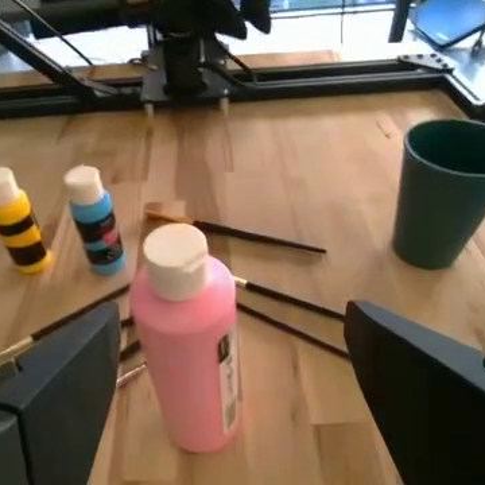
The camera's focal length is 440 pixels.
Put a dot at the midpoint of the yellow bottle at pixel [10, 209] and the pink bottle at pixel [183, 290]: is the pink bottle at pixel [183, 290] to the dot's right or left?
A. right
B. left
A.
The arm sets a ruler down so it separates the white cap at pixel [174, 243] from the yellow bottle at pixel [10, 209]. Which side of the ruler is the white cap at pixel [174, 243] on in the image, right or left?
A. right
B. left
A.
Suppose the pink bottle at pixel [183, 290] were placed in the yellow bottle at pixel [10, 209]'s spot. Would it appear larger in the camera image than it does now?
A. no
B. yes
A.
